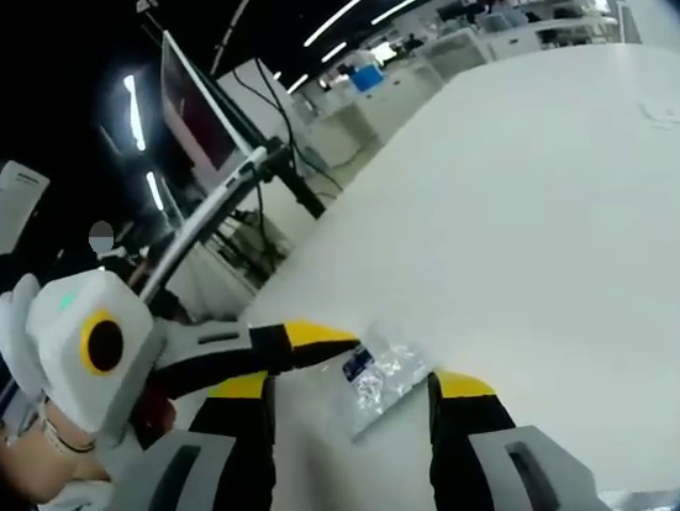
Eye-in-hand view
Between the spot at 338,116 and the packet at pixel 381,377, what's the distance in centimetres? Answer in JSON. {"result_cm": 342.6}
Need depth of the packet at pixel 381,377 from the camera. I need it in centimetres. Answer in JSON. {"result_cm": 14.1}
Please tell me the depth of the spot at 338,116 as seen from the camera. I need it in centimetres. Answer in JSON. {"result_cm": 302.4}
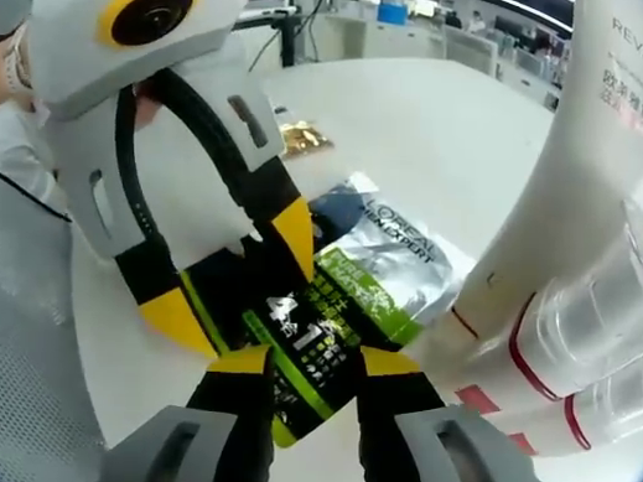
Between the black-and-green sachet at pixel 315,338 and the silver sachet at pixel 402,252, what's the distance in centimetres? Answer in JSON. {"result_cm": 7.9}
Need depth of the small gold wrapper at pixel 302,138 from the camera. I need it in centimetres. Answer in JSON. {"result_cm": 25.7}
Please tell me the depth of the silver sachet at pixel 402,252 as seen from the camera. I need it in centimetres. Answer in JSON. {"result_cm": 16.5}
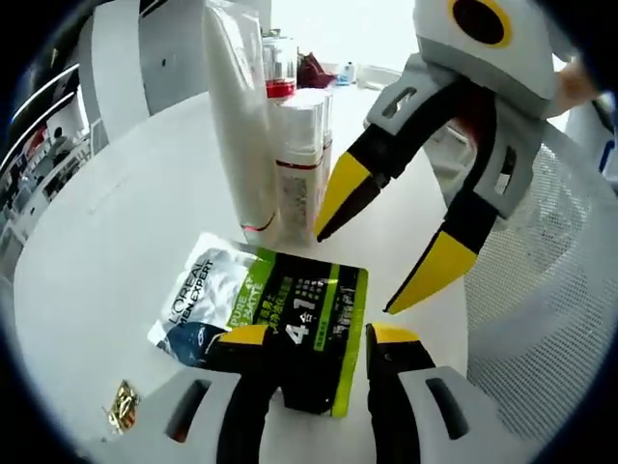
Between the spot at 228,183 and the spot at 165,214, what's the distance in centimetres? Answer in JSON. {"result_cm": 15.0}
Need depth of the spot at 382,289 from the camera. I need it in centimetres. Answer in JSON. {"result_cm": 16.1}
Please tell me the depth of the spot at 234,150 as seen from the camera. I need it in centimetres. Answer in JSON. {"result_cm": 10.6}
